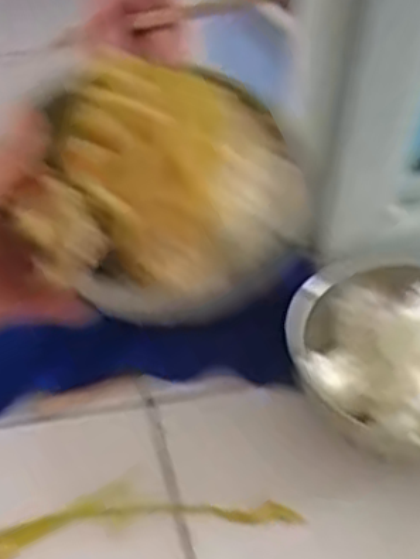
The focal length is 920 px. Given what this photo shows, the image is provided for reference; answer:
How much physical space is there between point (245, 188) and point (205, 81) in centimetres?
7.1

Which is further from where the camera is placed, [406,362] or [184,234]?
[406,362]

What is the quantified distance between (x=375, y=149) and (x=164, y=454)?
23.2cm

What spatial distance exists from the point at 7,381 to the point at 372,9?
0.325 m

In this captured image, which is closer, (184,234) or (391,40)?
(184,234)

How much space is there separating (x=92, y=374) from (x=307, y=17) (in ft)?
0.878

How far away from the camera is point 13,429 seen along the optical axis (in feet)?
1.894

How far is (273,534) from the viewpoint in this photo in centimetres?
53.8

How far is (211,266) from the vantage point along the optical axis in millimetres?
421

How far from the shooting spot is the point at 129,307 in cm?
42.4

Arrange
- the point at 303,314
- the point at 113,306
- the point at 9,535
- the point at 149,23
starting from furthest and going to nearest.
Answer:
the point at 149,23
the point at 303,314
the point at 9,535
the point at 113,306

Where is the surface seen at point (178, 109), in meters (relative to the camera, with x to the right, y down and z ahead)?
(-0.015, -0.084, 0.456)

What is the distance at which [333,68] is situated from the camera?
54.4cm

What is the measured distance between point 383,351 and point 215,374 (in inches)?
5.08

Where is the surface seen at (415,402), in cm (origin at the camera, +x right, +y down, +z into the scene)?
(12.1, 7.3, 54.5)

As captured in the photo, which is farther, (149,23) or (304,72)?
(149,23)

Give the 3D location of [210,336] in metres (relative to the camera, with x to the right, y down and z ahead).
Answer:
(0.000, 0.039, 0.634)

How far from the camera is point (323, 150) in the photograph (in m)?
0.585

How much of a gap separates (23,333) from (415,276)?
0.262 m

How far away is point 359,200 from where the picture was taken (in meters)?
0.609

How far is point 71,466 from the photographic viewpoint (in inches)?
21.99

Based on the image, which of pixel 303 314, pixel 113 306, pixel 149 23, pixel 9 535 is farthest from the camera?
pixel 149 23

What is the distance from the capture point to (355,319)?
0.635m
